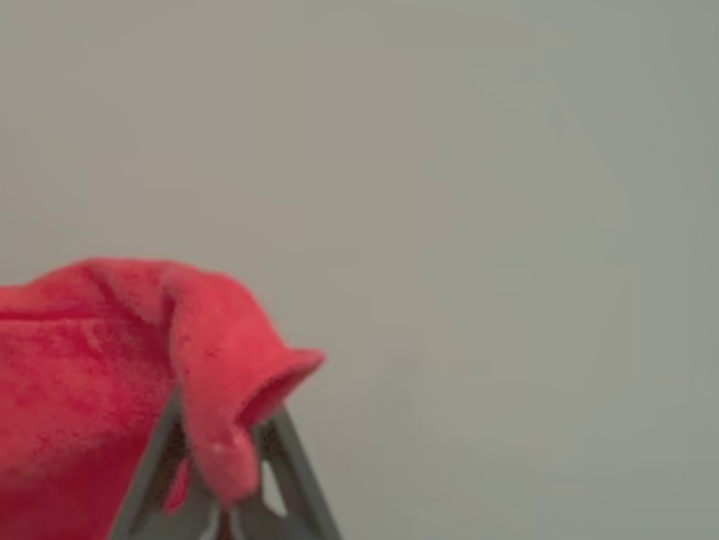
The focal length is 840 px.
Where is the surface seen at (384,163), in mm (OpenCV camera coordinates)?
(8, -37, 304)

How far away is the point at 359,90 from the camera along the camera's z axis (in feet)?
0.963

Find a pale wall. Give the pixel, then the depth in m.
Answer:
(638, 146), 0.288 m

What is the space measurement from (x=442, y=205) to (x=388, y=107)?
40mm

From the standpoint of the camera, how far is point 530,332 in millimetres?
323

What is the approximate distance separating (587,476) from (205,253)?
175mm

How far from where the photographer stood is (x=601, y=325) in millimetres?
317

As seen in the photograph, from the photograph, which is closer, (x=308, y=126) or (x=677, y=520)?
(x=308, y=126)

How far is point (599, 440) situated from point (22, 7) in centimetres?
27.1

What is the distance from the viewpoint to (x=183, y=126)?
1.006 feet

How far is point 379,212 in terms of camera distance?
31.2 cm

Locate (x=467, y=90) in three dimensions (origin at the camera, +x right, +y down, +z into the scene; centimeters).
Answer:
(3.4, -5.8, 28.9)

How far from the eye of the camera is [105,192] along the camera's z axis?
0.323m

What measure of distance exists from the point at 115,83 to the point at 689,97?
190mm

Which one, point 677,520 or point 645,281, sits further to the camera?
point 677,520

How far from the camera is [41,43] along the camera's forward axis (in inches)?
11.80

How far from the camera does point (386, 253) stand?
318 millimetres
